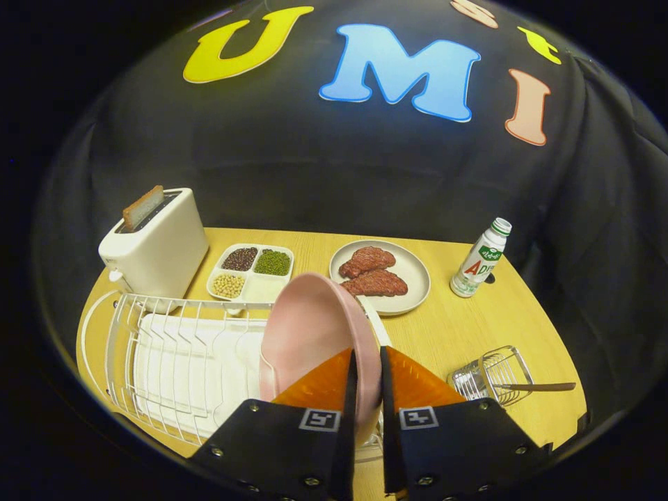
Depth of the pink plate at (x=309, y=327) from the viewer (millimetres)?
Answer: ~211 millimetres
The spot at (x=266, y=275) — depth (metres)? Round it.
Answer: ~0.40 metres
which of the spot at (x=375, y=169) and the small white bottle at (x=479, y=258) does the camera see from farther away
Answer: The spot at (x=375, y=169)
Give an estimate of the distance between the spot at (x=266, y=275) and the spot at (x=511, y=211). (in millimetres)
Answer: ~707 millimetres
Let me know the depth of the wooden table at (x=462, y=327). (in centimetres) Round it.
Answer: ~35 centimetres
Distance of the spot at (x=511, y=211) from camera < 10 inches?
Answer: No
